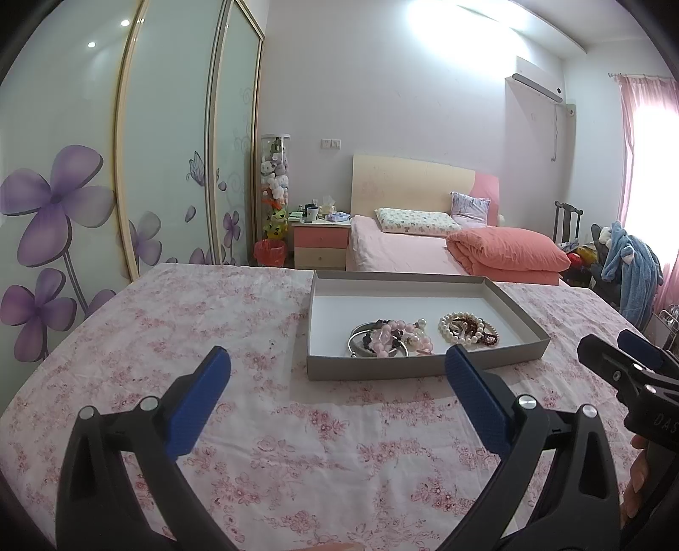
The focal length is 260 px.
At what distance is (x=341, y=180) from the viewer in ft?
7.223

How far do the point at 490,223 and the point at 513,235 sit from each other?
113.5cm

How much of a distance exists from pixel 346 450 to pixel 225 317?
0.251 metres

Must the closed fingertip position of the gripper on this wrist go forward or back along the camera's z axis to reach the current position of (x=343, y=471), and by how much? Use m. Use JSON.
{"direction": "forward", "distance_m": 0.033}

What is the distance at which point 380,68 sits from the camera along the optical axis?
1774 millimetres

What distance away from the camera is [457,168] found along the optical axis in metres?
2.092

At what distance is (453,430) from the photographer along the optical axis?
0.195 metres

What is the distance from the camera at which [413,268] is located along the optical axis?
4.379 ft

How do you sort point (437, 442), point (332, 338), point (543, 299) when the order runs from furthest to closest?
point (543, 299) > point (332, 338) > point (437, 442)

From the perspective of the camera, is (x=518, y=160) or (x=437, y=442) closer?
(x=437, y=442)

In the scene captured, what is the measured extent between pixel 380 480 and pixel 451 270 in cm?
136.0

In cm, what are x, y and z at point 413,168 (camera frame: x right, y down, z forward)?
(66.4, -95.4, 210.6)

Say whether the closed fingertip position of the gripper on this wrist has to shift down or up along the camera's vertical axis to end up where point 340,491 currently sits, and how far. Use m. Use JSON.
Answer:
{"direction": "down", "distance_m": 0.126}

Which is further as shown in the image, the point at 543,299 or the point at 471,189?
the point at 471,189

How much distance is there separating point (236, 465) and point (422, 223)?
196.1cm

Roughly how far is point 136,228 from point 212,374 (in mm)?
1041

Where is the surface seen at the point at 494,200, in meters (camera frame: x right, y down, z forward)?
(1.542, -0.754, 2.166)

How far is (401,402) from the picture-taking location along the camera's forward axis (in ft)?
0.763

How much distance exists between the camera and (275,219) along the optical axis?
2101mm

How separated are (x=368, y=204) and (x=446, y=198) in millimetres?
746

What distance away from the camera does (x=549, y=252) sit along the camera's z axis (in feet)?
3.723

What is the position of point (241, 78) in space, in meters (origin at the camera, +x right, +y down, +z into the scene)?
(-0.745, -1.528, 1.471)

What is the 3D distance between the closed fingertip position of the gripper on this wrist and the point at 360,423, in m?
0.127

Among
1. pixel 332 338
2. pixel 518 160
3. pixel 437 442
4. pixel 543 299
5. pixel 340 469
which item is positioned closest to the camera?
pixel 340 469

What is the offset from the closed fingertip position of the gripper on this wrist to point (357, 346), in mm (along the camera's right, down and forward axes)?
(22, 47, 165)

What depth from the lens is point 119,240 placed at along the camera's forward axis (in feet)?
2.133

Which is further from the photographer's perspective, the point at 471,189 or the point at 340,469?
the point at 471,189
